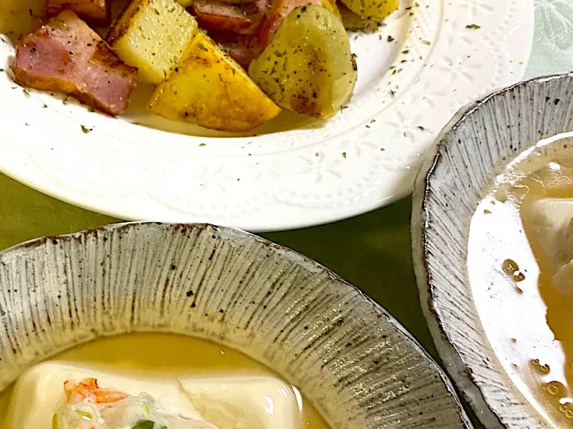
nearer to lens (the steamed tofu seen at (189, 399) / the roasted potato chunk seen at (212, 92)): steamed tofu
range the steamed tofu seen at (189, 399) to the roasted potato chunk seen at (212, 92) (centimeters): 12.9
